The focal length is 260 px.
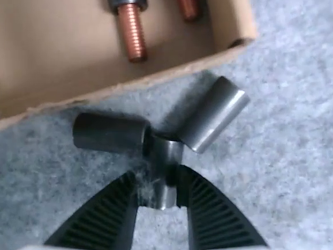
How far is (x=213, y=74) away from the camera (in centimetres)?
12.5

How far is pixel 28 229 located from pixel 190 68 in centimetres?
13.4

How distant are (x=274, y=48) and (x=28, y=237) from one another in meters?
0.16

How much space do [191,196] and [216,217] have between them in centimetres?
1.5

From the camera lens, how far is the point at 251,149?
12.6 cm

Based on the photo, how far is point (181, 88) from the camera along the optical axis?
128 mm

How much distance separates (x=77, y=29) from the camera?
5.02 inches

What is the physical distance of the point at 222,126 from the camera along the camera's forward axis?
115 millimetres

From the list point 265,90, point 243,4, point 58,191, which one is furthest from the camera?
point 58,191

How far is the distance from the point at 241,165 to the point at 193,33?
67 mm

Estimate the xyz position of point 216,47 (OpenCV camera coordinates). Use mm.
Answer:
(22, -34, 115)

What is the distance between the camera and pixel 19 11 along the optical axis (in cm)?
13.0

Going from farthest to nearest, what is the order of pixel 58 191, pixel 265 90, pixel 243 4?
pixel 58 191 > pixel 265 90 > pixel 243 4

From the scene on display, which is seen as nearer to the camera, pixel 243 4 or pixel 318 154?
pixel 243 4

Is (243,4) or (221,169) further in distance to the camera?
(221,169)

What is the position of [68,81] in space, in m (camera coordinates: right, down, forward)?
(-0.049, -0.022, 0.131)

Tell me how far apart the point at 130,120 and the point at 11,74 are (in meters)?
0.07

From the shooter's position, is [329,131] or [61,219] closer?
[329,131]

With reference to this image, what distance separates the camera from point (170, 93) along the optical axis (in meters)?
0.13

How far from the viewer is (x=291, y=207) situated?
12.7 cm

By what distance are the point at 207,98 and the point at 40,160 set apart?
9.5cm

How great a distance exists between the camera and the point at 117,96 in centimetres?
13.2

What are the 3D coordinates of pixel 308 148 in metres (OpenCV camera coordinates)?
(0.067, 0.011, 0.122)
